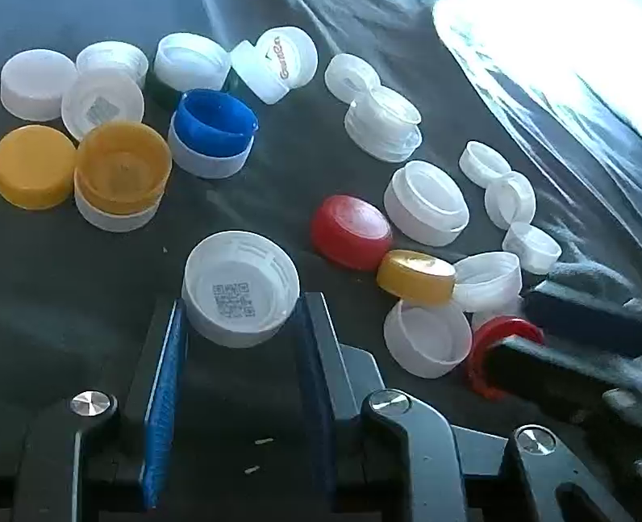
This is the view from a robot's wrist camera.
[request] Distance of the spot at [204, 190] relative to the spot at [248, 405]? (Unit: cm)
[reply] 7.8 cm or so.
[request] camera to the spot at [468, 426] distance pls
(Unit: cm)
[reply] Its depth is about 16.6 cm.
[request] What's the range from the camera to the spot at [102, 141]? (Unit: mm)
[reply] I'd estimate 138 mm.
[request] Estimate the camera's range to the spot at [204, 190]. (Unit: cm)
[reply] It's 17.2 cm away.
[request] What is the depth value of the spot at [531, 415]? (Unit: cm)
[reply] I'd say 18.1 cm.
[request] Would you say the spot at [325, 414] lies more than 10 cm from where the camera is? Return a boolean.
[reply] false
